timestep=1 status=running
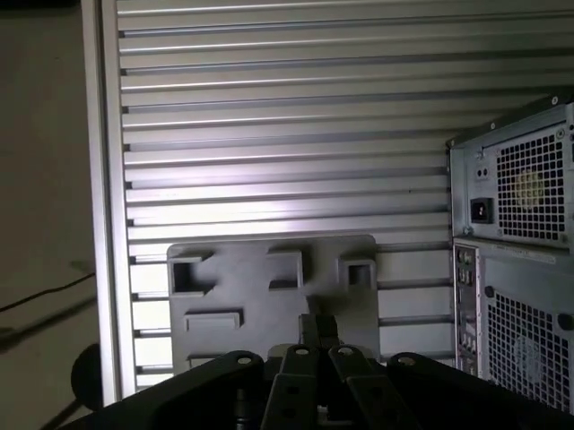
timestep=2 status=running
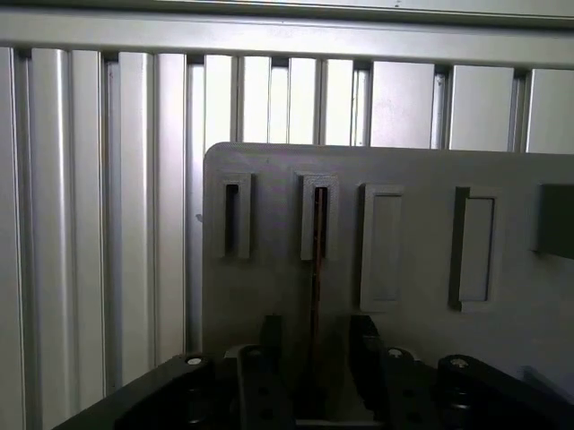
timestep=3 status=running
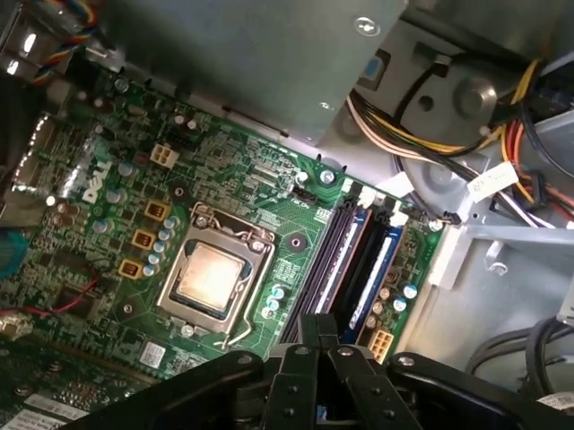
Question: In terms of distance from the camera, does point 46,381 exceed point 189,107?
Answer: No.

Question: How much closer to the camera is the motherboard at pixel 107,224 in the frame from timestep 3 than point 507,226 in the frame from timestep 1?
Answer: 10 centimeters.

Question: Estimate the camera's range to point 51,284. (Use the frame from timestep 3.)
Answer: 20 centimeters.

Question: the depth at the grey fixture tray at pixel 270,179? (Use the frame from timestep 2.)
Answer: 16 centimeters.

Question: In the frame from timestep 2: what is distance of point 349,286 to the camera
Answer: 17 centimeters.

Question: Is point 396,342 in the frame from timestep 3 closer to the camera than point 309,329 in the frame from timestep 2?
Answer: No.

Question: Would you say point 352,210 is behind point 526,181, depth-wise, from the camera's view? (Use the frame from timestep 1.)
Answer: Yes.

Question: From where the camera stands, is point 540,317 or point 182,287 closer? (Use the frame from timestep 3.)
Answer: Point 182,287.

